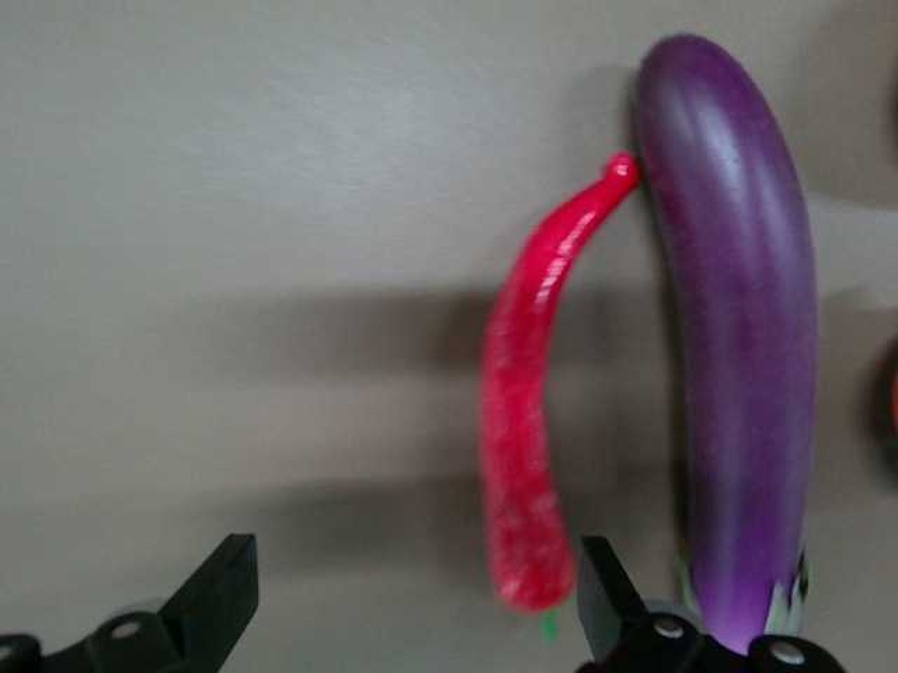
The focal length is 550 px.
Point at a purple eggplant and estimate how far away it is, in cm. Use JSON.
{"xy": [721, 178], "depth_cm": 15.6}
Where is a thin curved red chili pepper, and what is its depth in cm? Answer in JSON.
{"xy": [531, 561], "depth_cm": 19.5}
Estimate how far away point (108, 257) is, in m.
0.182
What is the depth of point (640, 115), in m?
0.168
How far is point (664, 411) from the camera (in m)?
0.206
